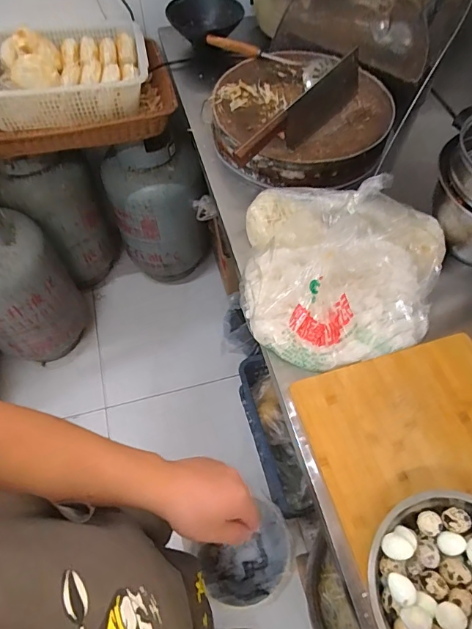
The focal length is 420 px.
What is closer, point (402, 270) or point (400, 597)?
point (400, 597)

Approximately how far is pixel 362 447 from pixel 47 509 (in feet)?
1.281

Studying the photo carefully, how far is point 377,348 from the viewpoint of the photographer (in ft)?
2.072

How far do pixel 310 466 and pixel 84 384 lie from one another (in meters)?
1.016

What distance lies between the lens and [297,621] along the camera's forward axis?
1110 mm

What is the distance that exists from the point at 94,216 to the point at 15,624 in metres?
1.277

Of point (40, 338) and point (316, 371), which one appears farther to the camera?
point (40, 338)

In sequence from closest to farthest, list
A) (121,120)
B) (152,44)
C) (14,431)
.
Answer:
(14,431) → (121,120) → (152,44)

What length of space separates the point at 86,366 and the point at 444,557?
121.2 cm

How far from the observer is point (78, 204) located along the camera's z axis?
128.7 cm

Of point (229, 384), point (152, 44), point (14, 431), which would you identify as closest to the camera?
point (14, 431)

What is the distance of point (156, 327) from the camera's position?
1523mm

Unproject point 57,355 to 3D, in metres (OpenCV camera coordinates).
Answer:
(-0.589, 0.134, 1.384)

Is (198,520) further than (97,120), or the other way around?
(97,120)

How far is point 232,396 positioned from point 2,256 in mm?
769

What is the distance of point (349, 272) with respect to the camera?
2.172 ft

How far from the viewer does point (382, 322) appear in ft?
2.129

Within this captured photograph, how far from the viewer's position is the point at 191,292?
156.9 cm

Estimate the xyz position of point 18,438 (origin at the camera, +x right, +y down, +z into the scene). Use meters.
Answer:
(-0.181, 0.103, 0.348)

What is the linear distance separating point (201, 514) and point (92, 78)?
38.02 inches

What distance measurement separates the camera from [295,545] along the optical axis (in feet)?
3.496

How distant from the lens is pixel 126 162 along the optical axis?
1.174m

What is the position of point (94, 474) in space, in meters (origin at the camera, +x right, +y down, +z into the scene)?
(-0.126, 0.142, 0.372)
